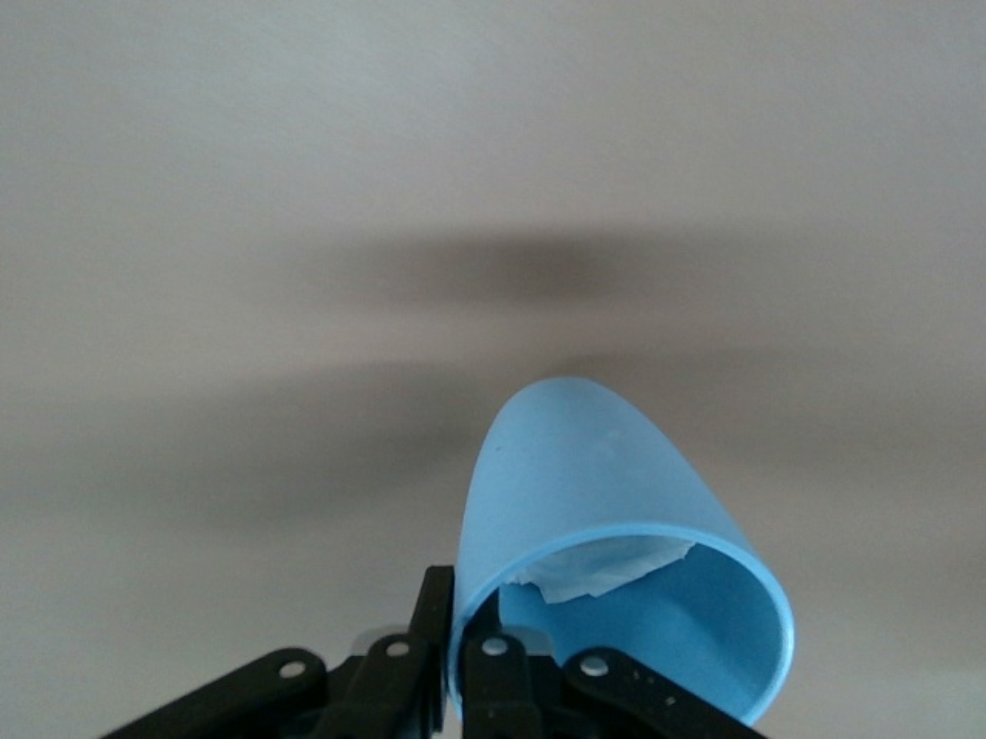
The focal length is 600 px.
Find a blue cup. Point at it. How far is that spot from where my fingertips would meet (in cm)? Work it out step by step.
Where the fingertips would meet: pixel (460, 601), depth ≈ 16.4 cm
Blue cup: pixel (583, 507), depth ≈ 12.8 cm
Forward = object depth − fingertip depth = 12.8 − 16.4 = -3.6 cm
Right of the fingertips ≈ 2.9 cm
Down from the fingertips ≈ -3.4 cm
Distance = √(forward² + right² + down²) = √((-3.6)² + 2.9² + (-3.4)²) = 5.7 cm
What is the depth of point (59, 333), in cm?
26.0
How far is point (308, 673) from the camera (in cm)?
10.8
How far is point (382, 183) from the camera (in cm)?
24.7
